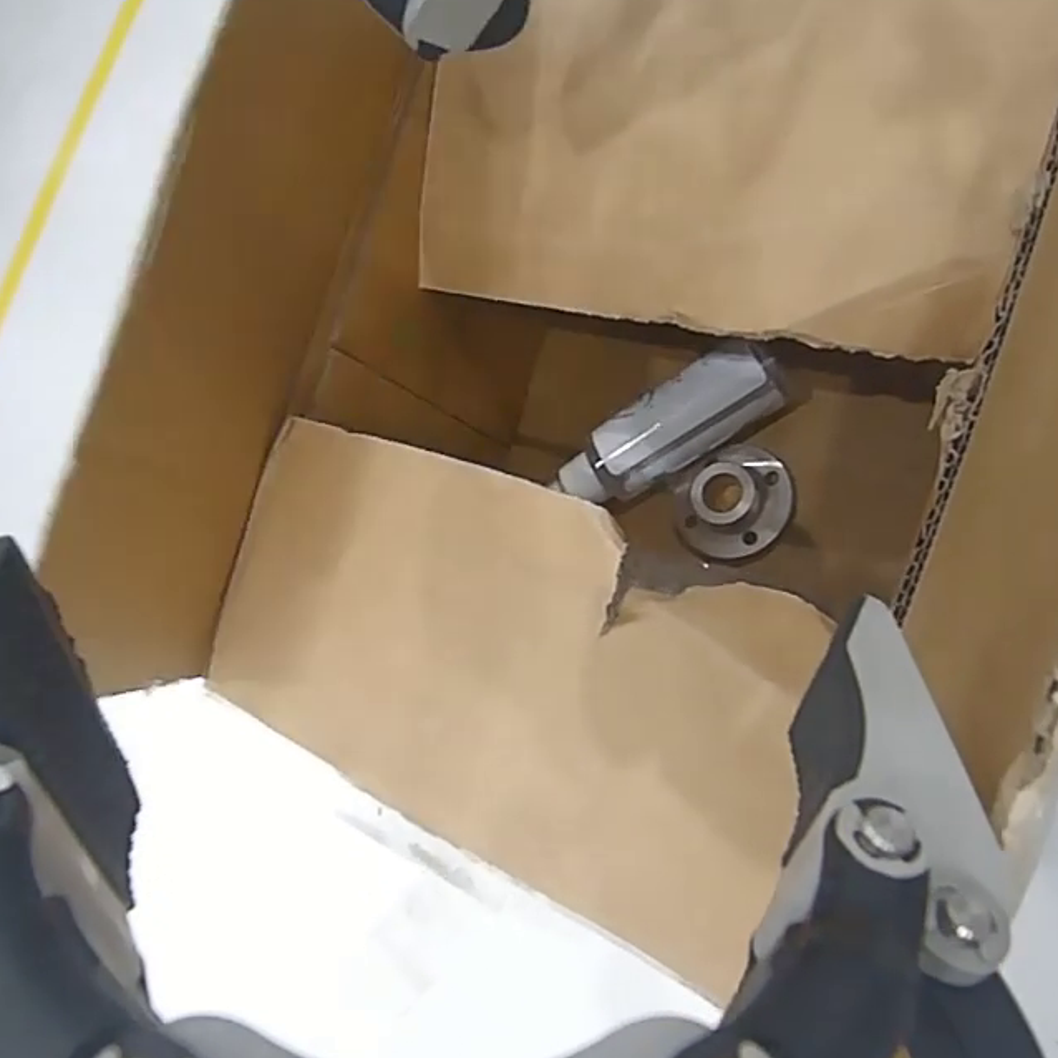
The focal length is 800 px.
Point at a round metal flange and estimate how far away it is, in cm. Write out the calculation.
Pixel: (740, 495)
Edges: (735, 445), (735, 561)
Size in pixels = 561 - 445 = 116 px
True size ≈ 5.5 cm
Depth = focal length · true size / size in pixels = 800 · 5.5 / 116 = 37.9 cm
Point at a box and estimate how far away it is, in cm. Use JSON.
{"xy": [954, 178], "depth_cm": 22.2}
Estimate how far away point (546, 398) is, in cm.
43.2
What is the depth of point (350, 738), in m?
0.292
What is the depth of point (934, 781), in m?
0.090
